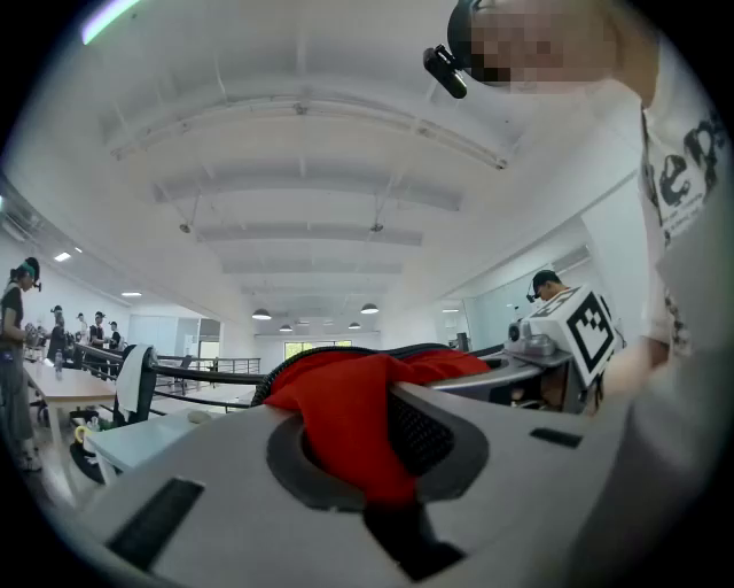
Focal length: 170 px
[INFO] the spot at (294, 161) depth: 2.22m.
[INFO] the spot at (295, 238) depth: 3.91m.
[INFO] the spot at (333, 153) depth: 2.19m.
